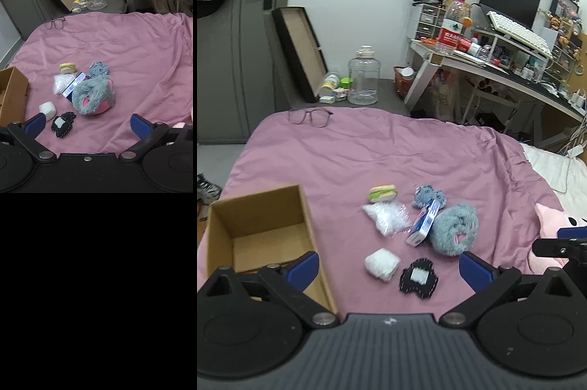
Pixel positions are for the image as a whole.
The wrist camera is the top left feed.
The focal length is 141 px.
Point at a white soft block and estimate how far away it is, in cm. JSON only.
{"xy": [47, 108], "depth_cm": 34.8}
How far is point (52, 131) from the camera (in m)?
0.334
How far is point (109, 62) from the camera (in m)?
0.419
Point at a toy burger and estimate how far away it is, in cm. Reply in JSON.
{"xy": [67, 67], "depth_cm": 40.7}
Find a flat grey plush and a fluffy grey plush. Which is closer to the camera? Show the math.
Flat grey plush: at (100, 68), depth ≈ 38.5 cm
Fluffy grey plush: at (93, 96), depth ≈ 28.8 cm
Comparison: 28.8 < 38.5
Answer: fluffy grey plush
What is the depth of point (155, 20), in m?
0.483
